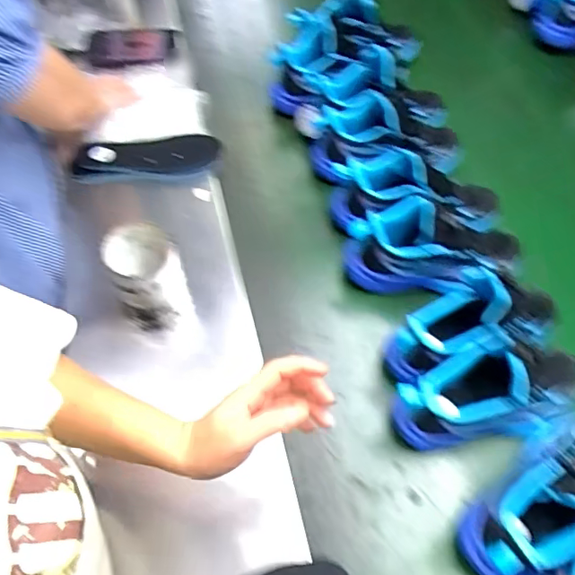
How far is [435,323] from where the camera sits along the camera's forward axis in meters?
0.63

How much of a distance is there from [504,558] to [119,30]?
38.98 inches

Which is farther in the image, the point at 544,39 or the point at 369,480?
the point at 544,39

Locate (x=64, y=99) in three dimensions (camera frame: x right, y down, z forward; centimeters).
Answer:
(-25.3, -21.3, 58.0)

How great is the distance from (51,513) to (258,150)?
2.278ft

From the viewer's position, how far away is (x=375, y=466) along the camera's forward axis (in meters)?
0.62

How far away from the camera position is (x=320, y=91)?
2.768ft

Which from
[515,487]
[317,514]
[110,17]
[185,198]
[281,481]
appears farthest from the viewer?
[110,17]

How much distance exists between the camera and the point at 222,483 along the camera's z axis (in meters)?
0.65

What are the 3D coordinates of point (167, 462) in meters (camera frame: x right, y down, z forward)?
(-0.092, 0.134, 0.393)

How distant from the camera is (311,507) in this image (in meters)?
0.58

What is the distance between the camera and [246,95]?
97.9 cm

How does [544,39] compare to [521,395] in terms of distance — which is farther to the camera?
[544,39]

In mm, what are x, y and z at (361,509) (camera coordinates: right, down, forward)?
(84, 250, 578)

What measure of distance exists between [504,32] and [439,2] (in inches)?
6.42

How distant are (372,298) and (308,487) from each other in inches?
10.86

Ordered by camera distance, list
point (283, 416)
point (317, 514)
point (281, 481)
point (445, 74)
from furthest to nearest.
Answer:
point (445, 74) → point (281, 481) → point (317, 514) → point (283, 416)

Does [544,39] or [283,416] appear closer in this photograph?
[283,416]

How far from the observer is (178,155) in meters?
0.79

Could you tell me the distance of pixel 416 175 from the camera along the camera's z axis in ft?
2.27

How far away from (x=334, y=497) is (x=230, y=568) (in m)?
0.16

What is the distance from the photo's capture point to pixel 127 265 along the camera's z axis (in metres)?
0.60

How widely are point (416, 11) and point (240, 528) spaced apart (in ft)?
3.77
